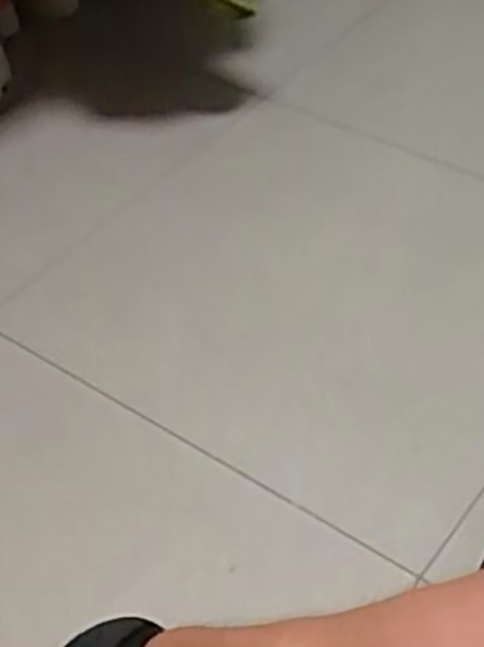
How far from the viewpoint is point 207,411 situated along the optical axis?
1.055 m

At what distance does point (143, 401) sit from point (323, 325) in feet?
0.788

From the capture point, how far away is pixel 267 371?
1.094 metres

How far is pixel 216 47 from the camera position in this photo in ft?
4.797

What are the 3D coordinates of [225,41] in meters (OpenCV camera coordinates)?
(-0.029, -0.412, 1.449)

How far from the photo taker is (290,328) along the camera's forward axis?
3.729ft

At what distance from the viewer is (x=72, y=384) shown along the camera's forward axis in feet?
3.341

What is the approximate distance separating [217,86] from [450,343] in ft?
2.037

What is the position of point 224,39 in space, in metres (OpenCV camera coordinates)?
(-0.031, -0.413, 1.443)

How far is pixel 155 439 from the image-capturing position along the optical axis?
0.907 m

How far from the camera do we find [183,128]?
136.1 centimetres

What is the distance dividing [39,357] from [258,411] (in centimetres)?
26.9

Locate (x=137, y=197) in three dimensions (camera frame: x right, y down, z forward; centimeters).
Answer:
(-15.3, -17.3, 132.6)

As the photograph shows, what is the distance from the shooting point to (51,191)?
128.0 cm

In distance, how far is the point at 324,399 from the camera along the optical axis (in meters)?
1.060
